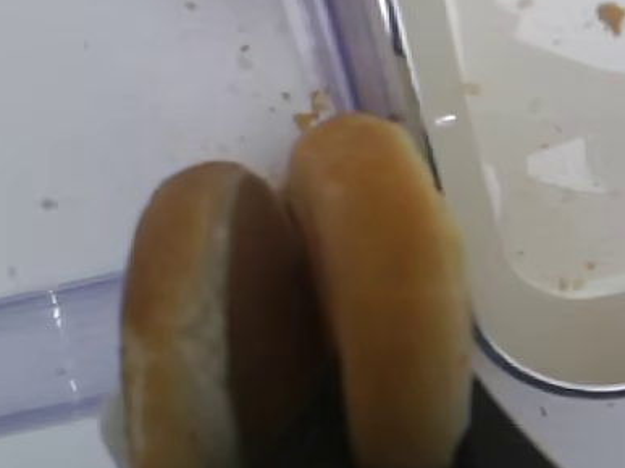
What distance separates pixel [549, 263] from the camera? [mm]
~174 mm
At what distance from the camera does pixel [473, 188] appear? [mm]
~169 mm
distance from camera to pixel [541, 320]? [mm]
~171 mm
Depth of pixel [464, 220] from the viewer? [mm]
~172 mm
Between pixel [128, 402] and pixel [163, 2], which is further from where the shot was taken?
pixel [163, 2]
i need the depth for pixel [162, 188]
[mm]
~124 mm
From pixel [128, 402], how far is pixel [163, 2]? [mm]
~92 mm
